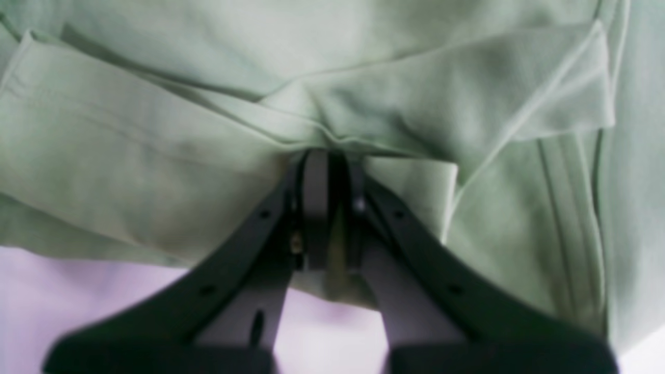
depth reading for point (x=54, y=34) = 11.8 cm
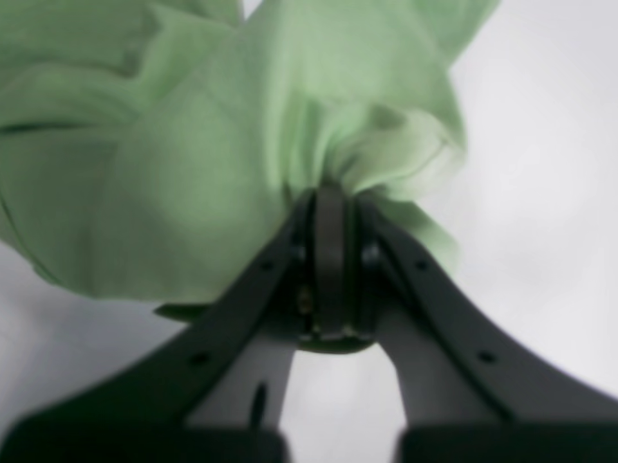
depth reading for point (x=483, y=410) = 4.8 cm
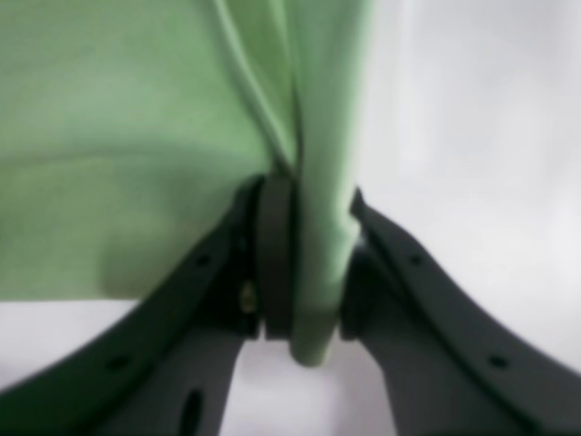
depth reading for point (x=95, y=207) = 12.6 cm
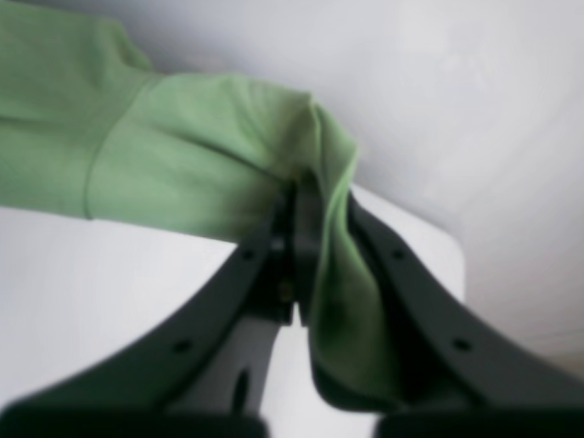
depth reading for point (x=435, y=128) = 54.0 cm
